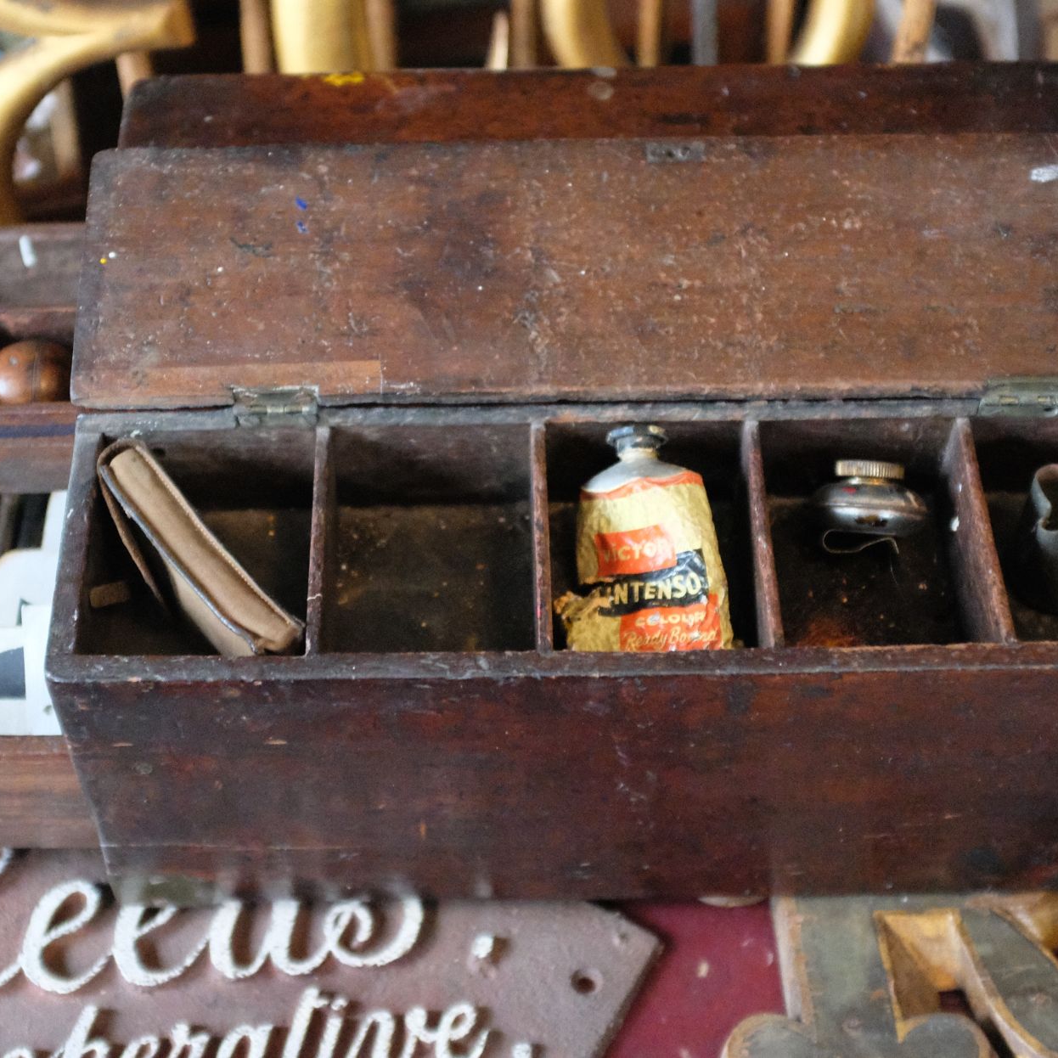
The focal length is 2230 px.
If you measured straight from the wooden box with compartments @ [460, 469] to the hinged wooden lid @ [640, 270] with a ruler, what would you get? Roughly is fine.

10 centimetres

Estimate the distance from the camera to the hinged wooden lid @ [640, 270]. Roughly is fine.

81 centimetres

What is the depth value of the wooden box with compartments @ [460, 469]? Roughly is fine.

82 centimetres

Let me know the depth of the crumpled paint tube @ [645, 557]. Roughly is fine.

78 centimetres

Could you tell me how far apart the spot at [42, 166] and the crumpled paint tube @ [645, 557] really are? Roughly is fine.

41 centimetres

